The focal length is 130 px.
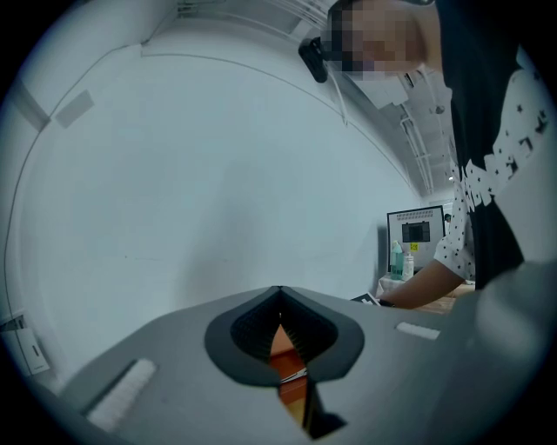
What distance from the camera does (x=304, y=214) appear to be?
1.927 ft

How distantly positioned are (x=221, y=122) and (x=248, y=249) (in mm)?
546

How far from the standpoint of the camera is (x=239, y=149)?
1.585ft

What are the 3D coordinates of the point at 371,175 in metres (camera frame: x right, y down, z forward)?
(0.835, -0.426, 1.004)

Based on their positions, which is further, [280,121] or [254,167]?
[280,121]

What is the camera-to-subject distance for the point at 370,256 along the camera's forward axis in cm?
82.3

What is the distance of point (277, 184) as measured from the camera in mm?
542

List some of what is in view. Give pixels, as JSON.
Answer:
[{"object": "monitor", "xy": [416, 234]}]

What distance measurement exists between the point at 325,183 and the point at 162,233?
2.461ft

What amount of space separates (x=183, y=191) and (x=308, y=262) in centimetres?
56.4

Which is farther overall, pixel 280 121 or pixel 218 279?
pixel 280 121

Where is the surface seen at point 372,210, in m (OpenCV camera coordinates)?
(0.756, -0.092, 0.918)

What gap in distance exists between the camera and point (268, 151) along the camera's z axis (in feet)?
1.780

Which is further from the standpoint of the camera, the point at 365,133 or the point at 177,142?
the point at 365,133

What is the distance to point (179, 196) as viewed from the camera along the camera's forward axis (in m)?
0.369

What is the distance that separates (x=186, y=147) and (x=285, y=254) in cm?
56.2

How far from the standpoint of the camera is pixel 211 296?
0.375 meters

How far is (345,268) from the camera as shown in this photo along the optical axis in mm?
678
